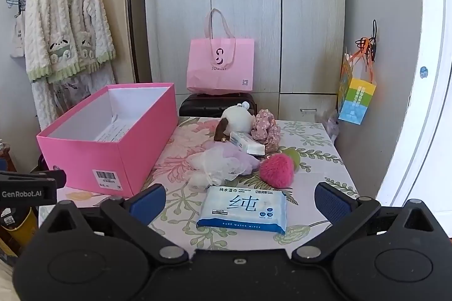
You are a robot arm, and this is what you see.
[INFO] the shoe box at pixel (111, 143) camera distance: 29 cm
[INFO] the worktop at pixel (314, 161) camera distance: 45 cm
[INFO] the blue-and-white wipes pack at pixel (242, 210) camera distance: 31 cm
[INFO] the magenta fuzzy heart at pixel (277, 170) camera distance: 36 cm
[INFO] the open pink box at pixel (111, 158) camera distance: 31 cm
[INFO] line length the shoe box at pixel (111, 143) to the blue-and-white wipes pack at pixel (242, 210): 21 cm
